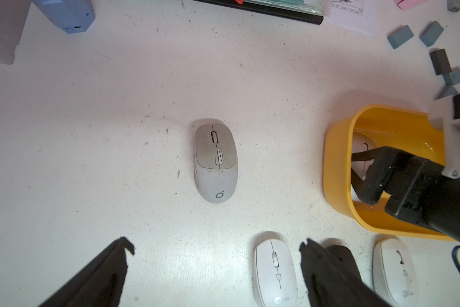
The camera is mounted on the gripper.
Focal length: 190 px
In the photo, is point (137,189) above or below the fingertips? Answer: Above
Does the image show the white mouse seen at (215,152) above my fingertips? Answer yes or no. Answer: Yes
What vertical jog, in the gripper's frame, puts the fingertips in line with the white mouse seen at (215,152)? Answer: 3.7 centimeters down
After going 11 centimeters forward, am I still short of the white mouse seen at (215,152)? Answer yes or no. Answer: Yes
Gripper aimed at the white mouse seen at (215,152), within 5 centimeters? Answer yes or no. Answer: Yes
